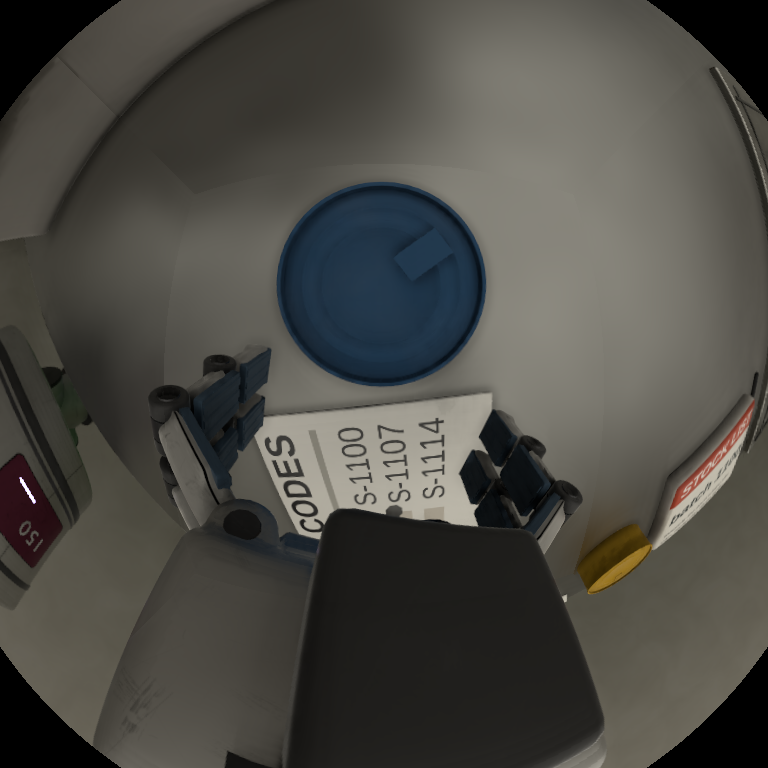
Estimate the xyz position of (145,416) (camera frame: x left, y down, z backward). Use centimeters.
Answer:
(22.8, 3.1, -19.9)

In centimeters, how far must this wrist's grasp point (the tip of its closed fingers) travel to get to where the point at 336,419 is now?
5.2

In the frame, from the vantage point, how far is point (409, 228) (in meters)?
0.11

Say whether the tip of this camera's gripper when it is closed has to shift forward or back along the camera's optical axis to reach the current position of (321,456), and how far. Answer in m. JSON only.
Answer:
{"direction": "forward", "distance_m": 0.057}

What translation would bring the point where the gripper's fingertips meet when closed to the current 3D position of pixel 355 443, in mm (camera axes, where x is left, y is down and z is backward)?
(16, 25, -52)

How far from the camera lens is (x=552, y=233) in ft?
0.47

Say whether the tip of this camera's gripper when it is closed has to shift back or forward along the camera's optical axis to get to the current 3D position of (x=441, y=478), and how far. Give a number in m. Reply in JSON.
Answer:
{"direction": "forward", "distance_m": 0.066}

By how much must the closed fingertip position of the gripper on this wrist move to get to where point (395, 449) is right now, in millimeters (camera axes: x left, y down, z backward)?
(-13, 30, -54)

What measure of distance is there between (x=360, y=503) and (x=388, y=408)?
9.6 cm

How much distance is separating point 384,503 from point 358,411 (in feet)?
0.30

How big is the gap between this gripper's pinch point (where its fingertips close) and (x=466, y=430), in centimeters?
8.2

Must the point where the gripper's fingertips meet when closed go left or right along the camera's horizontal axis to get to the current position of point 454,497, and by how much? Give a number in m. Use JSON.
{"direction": "right", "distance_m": 0.066}

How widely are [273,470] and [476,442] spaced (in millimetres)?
164

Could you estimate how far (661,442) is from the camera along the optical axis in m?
0.22

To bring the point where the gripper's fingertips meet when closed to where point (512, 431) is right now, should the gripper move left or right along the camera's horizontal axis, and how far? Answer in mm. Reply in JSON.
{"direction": "right", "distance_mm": 67}

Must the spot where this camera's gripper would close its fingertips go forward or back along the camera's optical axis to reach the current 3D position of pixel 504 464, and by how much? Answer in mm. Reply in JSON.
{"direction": "back", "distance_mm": 18}

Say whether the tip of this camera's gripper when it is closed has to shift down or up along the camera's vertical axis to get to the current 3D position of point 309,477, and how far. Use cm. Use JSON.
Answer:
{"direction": "down", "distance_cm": 5.8}

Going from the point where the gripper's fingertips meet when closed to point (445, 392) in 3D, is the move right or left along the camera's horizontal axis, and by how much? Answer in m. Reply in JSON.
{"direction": "right", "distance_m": 0.047}

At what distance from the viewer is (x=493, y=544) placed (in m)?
0.03

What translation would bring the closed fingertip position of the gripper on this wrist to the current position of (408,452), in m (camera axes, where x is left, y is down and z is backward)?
(-0.023, 0.032, -0.055)
